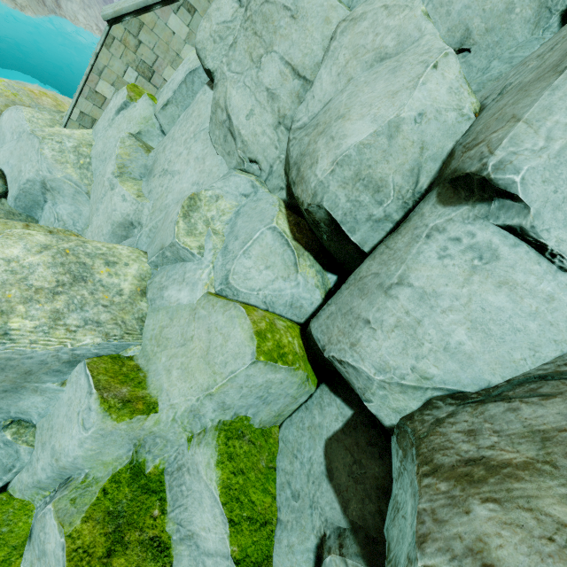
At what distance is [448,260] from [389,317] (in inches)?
23.5

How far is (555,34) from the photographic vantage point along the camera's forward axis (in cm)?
219

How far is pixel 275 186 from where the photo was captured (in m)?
4.24

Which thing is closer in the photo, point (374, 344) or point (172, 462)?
point (374, 344)

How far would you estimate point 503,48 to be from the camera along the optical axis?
278 cm

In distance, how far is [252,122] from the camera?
4.42 meters

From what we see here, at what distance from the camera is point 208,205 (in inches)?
166

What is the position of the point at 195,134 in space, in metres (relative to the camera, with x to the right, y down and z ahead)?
(-1.71, -2.90, 5.51)

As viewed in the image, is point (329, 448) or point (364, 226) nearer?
point (364, 226)

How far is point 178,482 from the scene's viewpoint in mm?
3129

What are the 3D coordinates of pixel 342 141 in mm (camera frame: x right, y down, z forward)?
(534, -1289, 2570)

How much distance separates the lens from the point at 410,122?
7.72ft

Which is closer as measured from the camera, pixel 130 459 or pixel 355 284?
pixel 355 284

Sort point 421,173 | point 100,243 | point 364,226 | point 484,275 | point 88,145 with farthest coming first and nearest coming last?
point 88,145 > point 100,243 > point 364,226 > point 421,173 > point 484,275

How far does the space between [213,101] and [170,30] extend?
6.06m

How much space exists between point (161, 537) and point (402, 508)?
2551 millimetres

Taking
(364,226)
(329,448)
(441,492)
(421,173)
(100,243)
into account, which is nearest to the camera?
(441,492)

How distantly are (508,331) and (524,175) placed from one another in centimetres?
98

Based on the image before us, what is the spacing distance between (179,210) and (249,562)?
3995mm

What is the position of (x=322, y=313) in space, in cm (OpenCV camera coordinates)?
(43, 33, 312)

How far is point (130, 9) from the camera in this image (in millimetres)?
7746

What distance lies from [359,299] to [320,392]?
1648 mm

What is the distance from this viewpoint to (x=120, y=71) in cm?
873
